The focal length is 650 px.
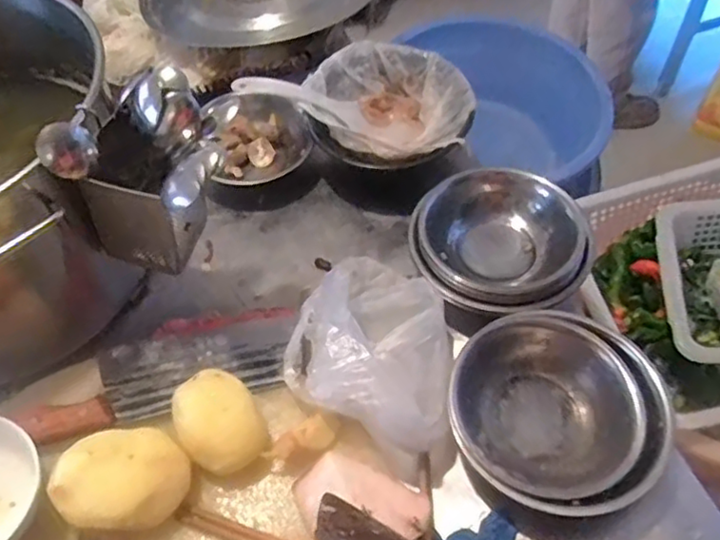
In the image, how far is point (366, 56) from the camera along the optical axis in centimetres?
74.8

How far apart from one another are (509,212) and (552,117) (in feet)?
2.269

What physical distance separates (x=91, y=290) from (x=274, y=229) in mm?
196

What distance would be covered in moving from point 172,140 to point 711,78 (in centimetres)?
161.2

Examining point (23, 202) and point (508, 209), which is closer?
point (23, 202)

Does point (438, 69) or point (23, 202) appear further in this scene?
point (438, 69)

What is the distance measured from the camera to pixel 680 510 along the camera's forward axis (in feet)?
1.697

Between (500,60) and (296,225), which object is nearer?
(296,225)

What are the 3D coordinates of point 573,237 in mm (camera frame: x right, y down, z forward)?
(199, -31, 612)

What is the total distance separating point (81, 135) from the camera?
0.472m

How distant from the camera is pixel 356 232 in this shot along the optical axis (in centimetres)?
69.7

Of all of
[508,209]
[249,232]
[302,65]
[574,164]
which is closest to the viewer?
[508,209]

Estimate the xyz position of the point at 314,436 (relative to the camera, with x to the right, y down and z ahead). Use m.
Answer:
(-0.035, 0.129, 0.500)

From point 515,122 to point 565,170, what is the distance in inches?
6.32

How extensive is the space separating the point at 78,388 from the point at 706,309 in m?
0.678

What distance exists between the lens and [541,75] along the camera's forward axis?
4.059 ft

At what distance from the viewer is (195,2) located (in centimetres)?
87.6

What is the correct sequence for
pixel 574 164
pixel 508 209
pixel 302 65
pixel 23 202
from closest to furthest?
pixel 23 202
pixel 508 209
pixel 302 65
pixel 574 164

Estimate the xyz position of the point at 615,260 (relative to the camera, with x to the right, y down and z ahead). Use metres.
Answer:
(0.325, -0.012, 0.835)

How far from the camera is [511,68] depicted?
1.279 m

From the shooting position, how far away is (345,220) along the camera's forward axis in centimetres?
70.7

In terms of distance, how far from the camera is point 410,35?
1.246 metres

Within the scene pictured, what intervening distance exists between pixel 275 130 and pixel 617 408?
0.471m
